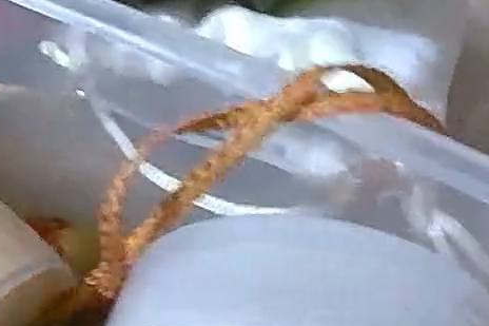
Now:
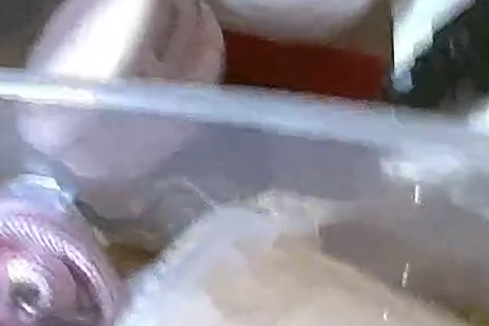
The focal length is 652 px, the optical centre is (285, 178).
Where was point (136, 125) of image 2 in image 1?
out of view
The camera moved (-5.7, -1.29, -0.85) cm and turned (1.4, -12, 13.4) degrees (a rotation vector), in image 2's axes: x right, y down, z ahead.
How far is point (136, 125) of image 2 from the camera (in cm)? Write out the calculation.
Same point in image 1: out of view, so can't triangulate
Depth by eye: about 13.5 cm
